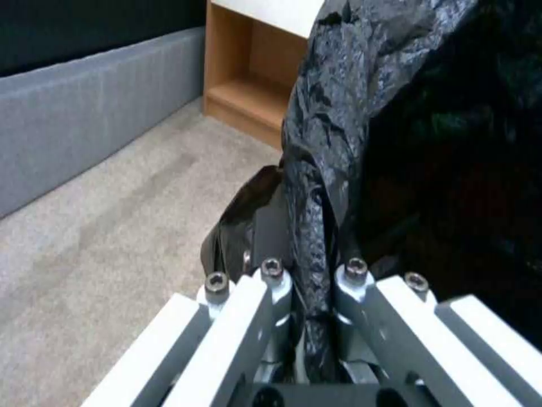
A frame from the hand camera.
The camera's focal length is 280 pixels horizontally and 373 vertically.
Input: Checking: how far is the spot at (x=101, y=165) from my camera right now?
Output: ~69.6 centimetres
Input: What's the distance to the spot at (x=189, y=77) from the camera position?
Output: ~96.5 centimetres
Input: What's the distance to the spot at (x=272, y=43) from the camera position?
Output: ~108.7 centimetres
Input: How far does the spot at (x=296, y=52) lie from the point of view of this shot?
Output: ~107.0 centimetres
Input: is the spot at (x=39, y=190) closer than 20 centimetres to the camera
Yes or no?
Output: no
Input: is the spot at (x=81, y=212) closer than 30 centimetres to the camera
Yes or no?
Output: no
